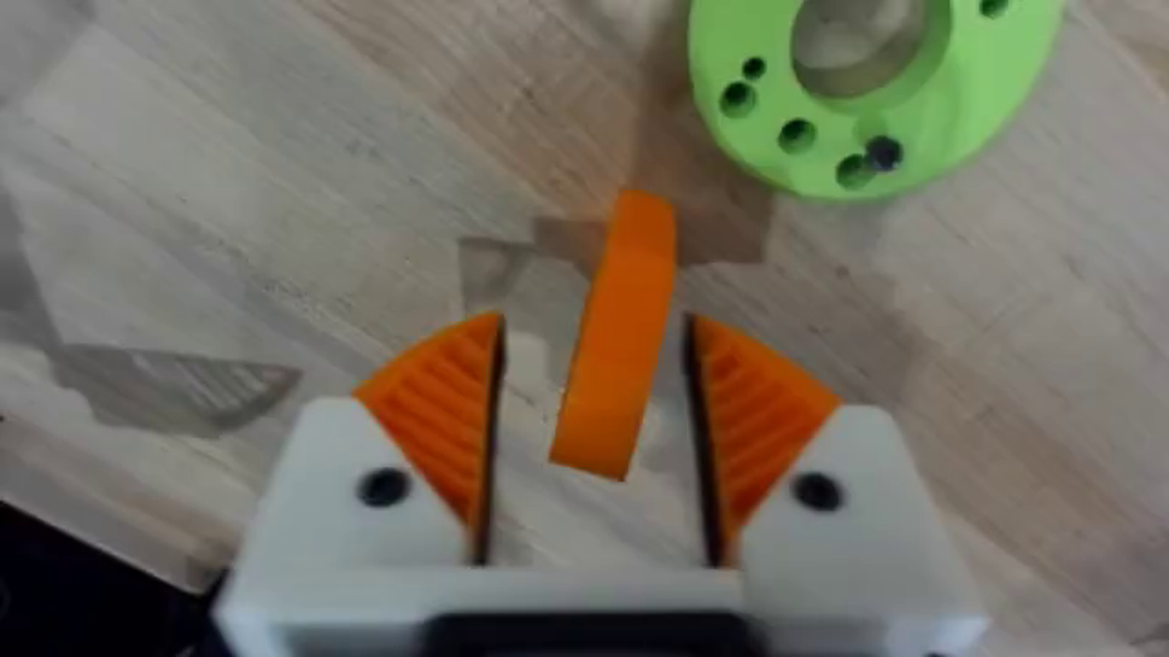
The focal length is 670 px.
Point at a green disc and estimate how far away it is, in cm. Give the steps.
Location: (859, 146)
Edges: (696, 99), (1023, 99)
Size in the image = 1023 - 696 = 327 px
True size ≈ 8.4 cm
Distance from the camera = focal length × true size / size in the image = 670 × 8.4 / 327 = 17.2 cm
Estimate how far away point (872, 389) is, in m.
0.249
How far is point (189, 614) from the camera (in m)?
0.351
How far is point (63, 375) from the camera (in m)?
0.282
